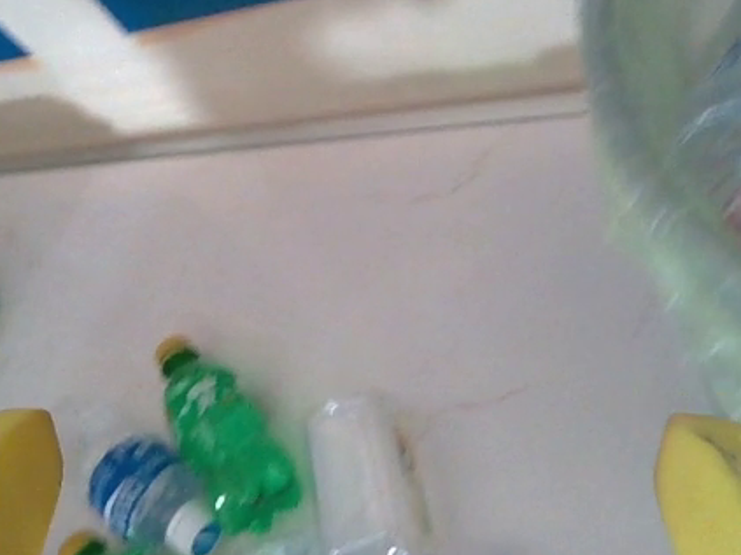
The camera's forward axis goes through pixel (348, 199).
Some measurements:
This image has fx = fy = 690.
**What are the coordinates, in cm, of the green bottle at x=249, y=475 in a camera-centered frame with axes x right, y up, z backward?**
(-6.1, -17.1, -42.5)

